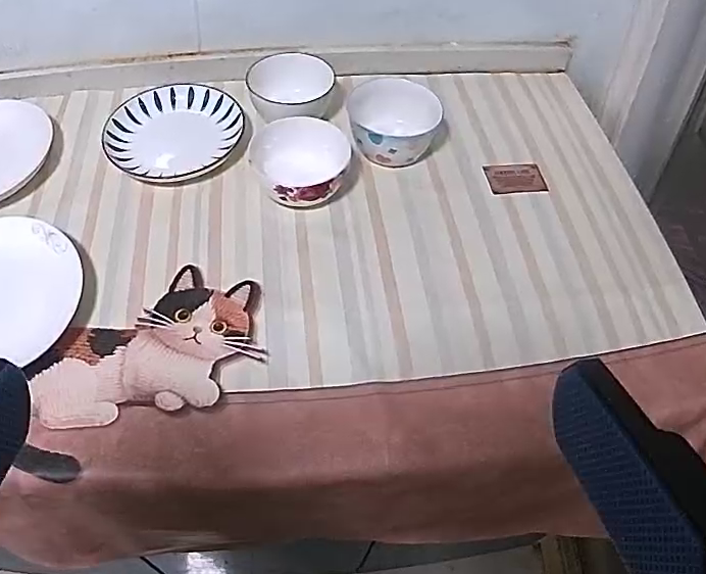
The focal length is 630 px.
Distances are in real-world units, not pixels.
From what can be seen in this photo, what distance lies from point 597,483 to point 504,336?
52.8 centimetres

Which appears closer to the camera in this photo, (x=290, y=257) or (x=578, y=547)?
(x=290, y=257)

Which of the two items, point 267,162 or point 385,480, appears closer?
point 385,480

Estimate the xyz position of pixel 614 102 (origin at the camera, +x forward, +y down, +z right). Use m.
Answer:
(0.837, -0.252, 0.386)

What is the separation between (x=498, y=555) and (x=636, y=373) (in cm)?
78.4

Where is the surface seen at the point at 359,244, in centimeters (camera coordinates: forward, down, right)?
(68.2, -4.5, 0.7)

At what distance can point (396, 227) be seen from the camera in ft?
2.29

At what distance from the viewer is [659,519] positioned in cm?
8.2

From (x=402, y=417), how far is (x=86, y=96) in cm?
61.3

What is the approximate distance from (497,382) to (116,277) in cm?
39.9

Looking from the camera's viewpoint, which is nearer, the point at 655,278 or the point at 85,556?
the point at 85,556

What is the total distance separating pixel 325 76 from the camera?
762mm

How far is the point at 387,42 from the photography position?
32.93 inches

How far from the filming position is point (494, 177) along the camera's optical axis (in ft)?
2.47

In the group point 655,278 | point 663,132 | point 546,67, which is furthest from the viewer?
point 546,67

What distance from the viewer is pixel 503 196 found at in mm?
736

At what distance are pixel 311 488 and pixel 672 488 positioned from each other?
0.48m

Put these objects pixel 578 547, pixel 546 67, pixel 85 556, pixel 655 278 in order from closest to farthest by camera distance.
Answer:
pixel 85 556
pixel 655 278
pixel 546 67
pixel 578 547

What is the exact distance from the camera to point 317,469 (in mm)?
534

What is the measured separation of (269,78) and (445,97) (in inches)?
9.75

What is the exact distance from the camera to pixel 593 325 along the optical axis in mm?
633

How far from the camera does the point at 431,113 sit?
0.73 meters

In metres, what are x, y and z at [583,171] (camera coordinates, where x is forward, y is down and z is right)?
(0.771, -0.140, 0.299)
